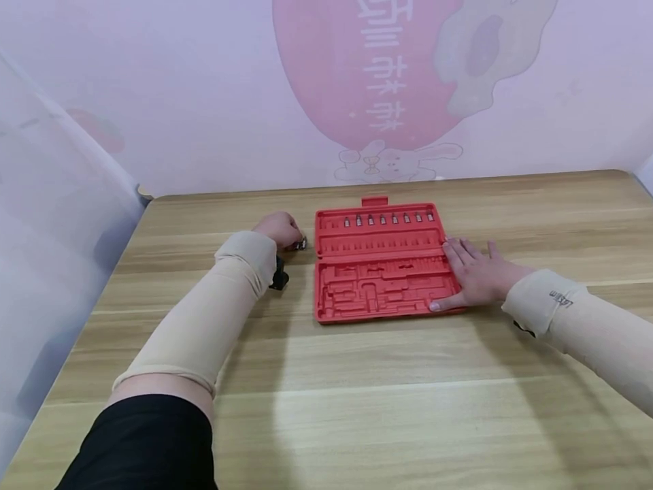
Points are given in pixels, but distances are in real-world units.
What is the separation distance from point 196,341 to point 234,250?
137 millimetres

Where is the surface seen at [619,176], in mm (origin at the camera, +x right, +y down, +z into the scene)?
(621, -163, 636)

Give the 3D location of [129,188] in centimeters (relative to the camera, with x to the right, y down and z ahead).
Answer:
(-39.5, -12.8, 71.8)

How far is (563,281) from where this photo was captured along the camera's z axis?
352 millimetres

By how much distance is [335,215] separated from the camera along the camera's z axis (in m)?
0.623

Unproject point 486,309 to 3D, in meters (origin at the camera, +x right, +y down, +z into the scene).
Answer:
(0.238, 0.107, 0.467)

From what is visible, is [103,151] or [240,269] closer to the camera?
[240,269]

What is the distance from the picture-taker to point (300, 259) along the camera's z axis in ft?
1.938

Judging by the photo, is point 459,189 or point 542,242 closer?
point 542,242

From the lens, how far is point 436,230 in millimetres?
575

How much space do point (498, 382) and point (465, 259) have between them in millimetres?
196

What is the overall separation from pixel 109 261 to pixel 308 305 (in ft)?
1.214

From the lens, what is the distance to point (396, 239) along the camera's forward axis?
574 mm

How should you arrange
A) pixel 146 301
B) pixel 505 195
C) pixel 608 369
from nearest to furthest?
pixel 608 369 → pixel 146 301 → pixel 505 195

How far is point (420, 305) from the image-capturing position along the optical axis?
1.569ft

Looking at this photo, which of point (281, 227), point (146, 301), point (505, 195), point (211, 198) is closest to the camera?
point (281, 227)

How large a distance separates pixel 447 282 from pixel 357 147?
0.307 m

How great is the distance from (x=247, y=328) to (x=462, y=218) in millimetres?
425

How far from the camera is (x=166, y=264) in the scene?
62.3cm

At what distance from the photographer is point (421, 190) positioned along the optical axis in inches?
26.11

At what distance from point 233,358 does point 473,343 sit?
0.340 m

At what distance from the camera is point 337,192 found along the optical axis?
0.705 m

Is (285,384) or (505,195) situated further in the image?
(505,195)
